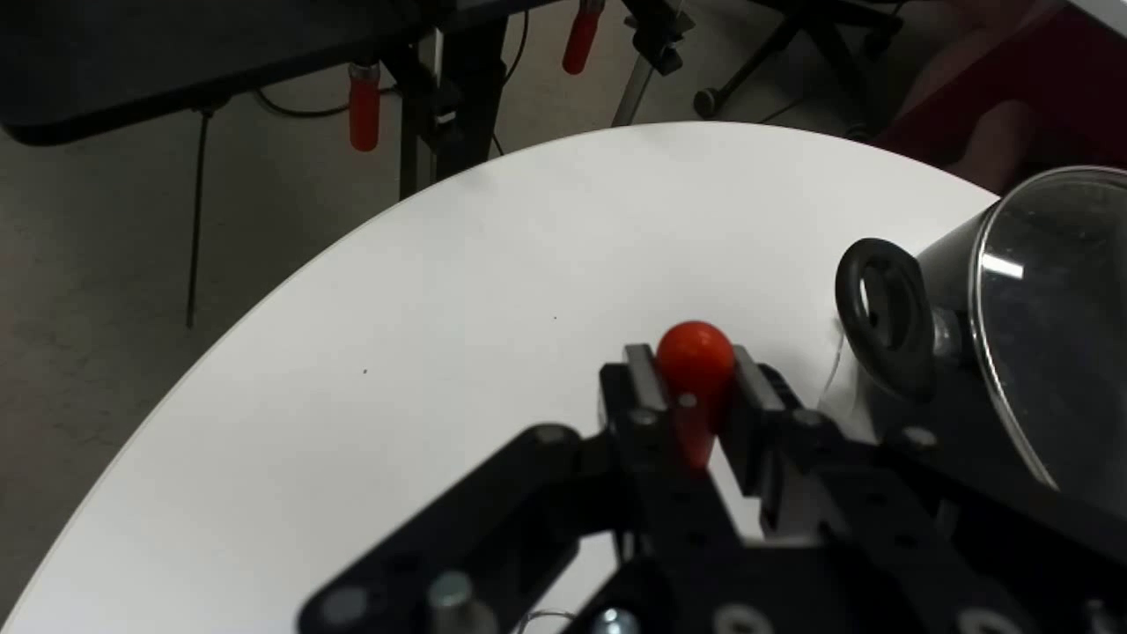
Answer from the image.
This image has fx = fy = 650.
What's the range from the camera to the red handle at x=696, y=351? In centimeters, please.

15.6

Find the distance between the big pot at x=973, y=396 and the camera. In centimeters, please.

31.4

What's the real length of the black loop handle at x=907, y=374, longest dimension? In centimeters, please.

7.9

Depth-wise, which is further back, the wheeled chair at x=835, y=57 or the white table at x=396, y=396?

wheeled chair

